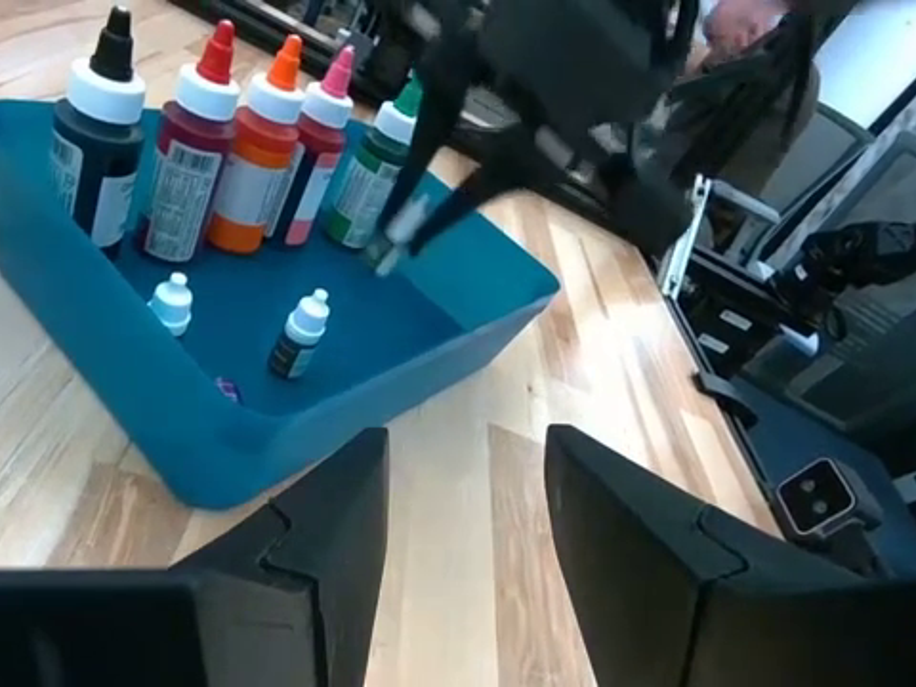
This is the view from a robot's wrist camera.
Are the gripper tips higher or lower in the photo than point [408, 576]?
higher
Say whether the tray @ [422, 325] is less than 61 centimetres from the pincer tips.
yes
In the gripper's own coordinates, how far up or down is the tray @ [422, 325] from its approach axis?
down 6.8 centimetres
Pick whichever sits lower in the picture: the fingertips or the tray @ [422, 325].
the fingertips
